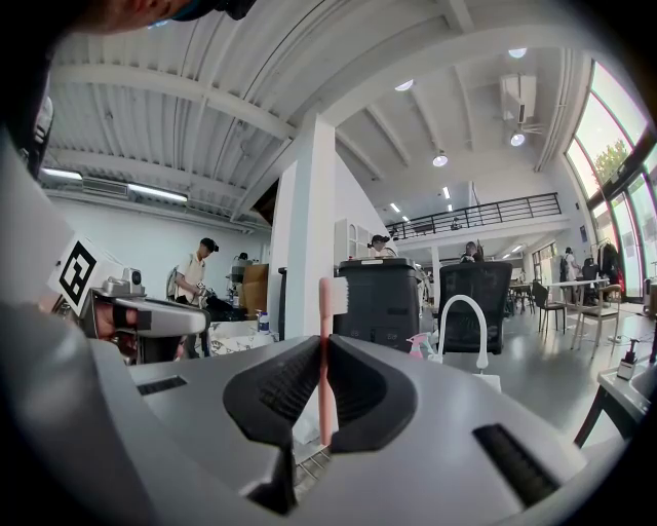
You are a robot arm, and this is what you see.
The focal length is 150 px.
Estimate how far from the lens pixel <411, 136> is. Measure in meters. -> 4.31 meters
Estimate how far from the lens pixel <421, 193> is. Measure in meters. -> 5.45 meters
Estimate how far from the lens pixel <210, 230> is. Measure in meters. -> 3.32 meters
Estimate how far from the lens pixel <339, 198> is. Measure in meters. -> 2.63 meters
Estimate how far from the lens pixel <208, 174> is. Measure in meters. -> 2.09 meters
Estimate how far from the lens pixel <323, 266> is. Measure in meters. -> 0.98 meters
